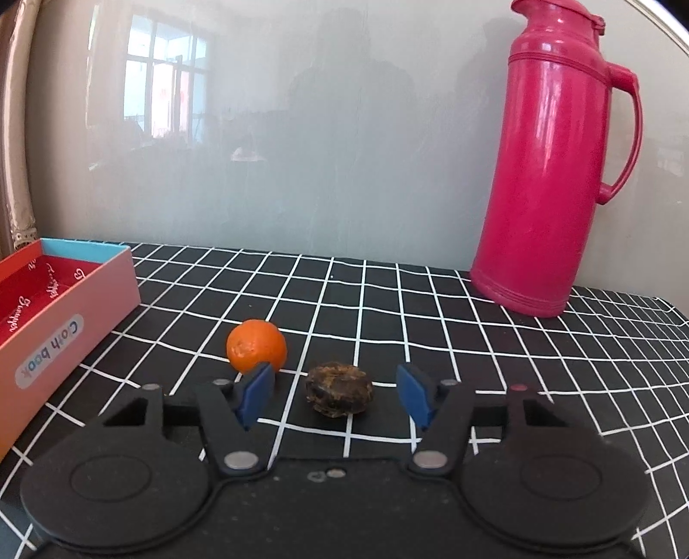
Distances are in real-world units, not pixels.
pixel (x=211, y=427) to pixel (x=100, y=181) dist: 0.547 m
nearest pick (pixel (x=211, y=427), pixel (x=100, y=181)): Pixel (x=211, y=427)
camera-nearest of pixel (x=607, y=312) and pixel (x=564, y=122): Pixel (x=564, y=122)
